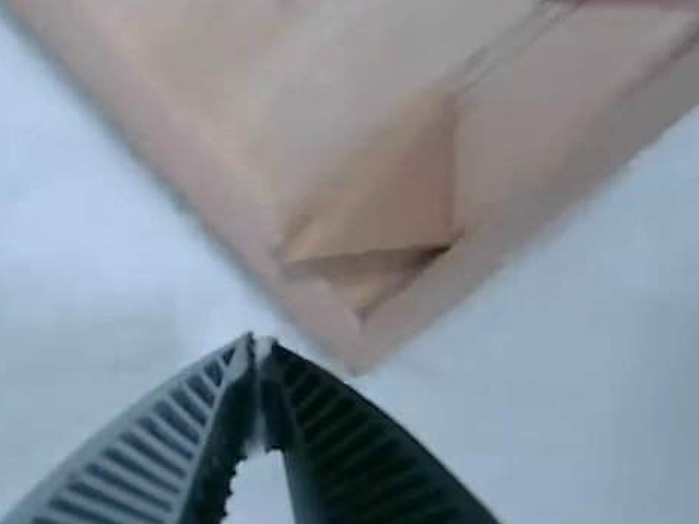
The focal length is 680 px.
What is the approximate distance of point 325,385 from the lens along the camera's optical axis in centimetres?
11.8

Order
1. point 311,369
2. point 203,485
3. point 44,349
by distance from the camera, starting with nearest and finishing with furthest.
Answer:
point 203,485, point 311,369, point 44,349

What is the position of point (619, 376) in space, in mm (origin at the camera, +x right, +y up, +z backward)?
(59, -25, -160)

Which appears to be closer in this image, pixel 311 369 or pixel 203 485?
pixel 203 485

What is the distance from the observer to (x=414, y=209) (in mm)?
139

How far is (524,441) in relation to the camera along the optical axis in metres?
0.165

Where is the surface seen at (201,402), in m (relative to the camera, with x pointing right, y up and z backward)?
(-0.024, -0.023, -0.111)

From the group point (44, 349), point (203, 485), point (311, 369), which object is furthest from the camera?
point (44, 349)

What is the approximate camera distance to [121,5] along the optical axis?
12.1 centimetres

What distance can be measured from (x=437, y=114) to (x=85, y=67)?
2.68 inches

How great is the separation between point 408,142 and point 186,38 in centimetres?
4.7

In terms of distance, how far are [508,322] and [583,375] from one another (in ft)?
0.073

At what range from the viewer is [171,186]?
13.6 centimetres

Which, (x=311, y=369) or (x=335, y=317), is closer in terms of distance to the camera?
(x=311, y=369)

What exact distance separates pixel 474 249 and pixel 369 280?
0.074 ft

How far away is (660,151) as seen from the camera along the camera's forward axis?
0.142 m

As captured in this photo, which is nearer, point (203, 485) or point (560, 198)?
point (203, 485)

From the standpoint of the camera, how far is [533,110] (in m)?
0.135

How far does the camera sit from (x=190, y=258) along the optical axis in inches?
5.61

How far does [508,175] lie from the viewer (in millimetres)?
139

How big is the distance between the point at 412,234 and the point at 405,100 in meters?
0.027

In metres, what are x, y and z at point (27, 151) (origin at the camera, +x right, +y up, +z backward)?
(-0.065, 0.022, -0.132)

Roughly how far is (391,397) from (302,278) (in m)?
0.036
